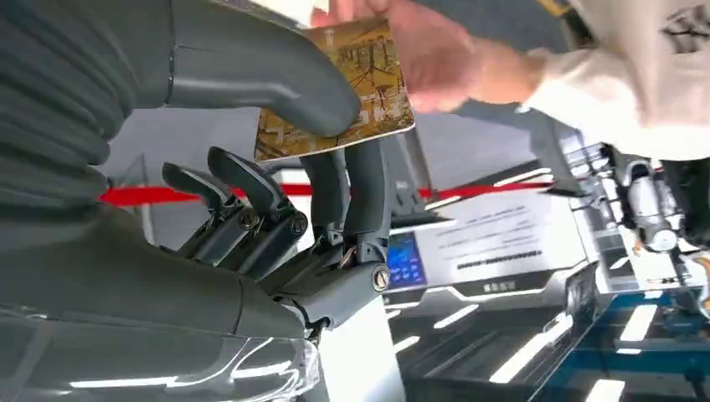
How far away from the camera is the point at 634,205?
161.2cm

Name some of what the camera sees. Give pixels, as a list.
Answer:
- card (380, 82)

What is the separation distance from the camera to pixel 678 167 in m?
1.54

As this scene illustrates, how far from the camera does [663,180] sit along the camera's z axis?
1.56 metres

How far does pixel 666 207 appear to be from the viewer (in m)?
1.55

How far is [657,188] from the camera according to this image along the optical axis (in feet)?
5.11

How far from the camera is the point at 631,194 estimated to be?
161.1 cm

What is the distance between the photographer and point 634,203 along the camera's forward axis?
1.61 m
